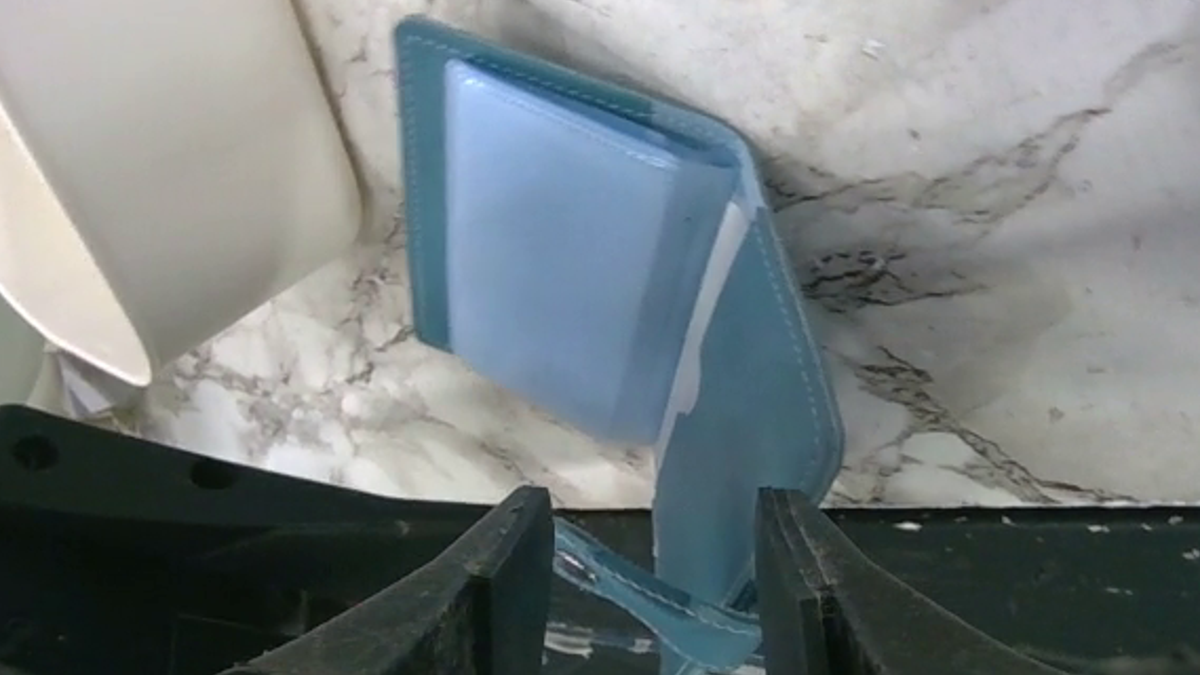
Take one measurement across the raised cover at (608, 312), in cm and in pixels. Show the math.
Real size ≈ 14.3 cm
Endpoints: (515, 52), (736, 668)
Size in pixels = √((736 − 515)² + (668 − 52)²) = 654 px
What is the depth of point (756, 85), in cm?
18.0
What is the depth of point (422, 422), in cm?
35.3
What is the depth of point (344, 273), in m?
0.32
